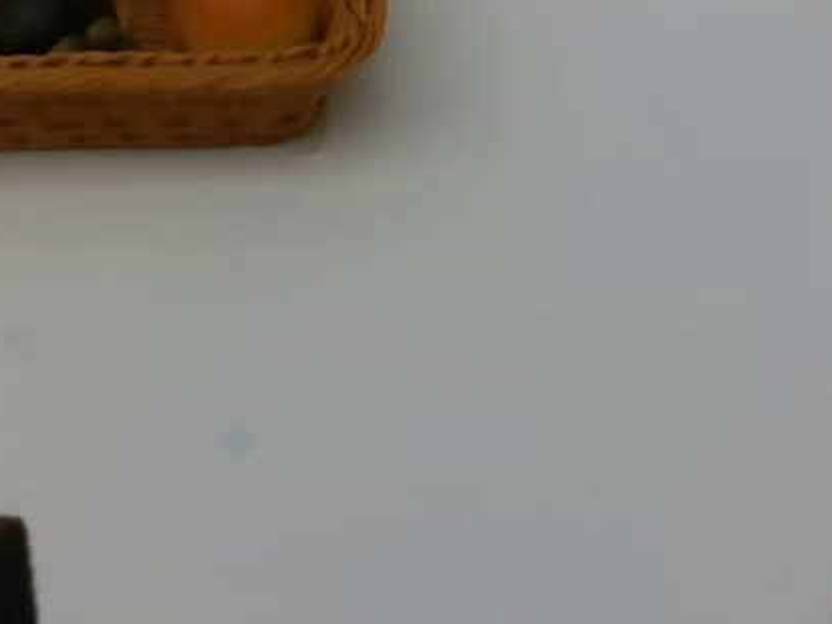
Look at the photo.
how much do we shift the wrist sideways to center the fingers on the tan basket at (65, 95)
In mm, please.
It comes to 140 mm left.
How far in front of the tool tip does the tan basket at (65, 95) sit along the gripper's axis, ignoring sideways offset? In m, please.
Roughly 0.381 m ahead of the tips.
